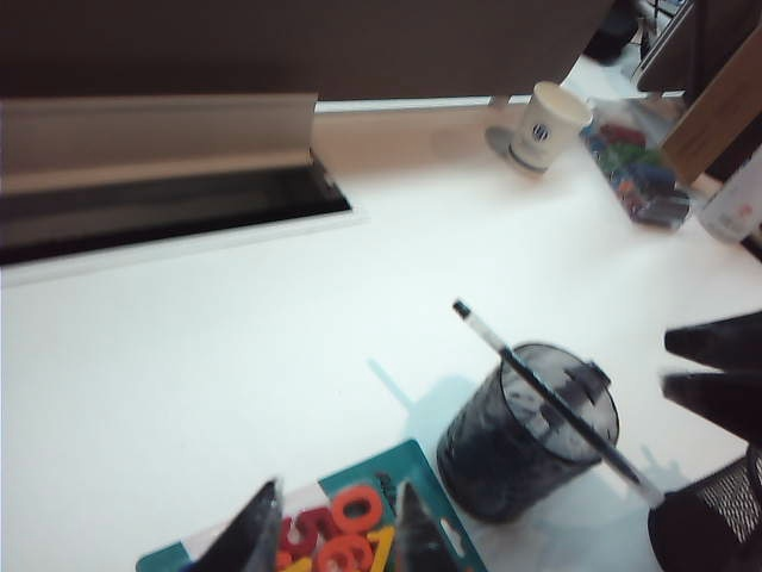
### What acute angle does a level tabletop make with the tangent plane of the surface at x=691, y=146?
approx. 88°

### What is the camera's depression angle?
approx. 46°

